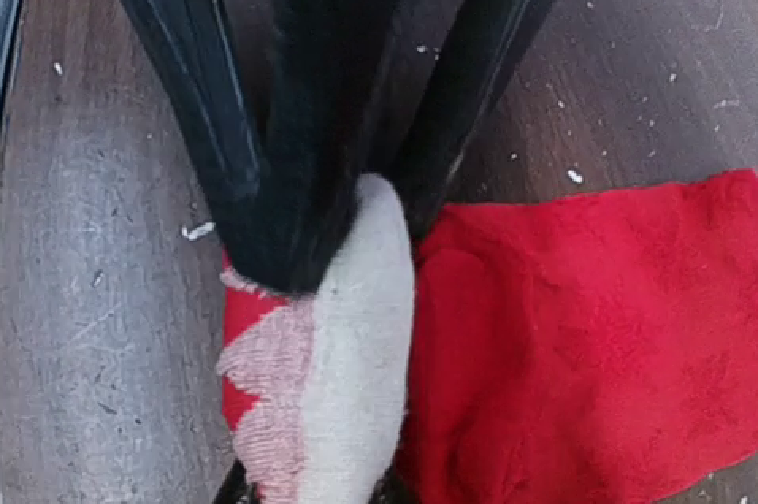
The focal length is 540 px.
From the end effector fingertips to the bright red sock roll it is 7 centimeters.
